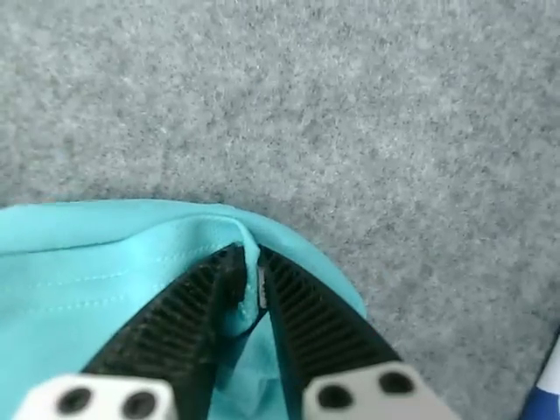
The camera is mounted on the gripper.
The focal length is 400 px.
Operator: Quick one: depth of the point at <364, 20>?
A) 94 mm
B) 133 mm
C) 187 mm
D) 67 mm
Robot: B)
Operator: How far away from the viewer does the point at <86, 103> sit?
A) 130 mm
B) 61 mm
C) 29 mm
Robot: A)
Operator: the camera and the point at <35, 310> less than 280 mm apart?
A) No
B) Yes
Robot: B)
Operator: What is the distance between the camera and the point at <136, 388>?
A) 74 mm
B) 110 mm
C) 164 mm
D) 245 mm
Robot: A)
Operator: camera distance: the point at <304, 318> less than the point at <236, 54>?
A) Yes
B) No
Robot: A)
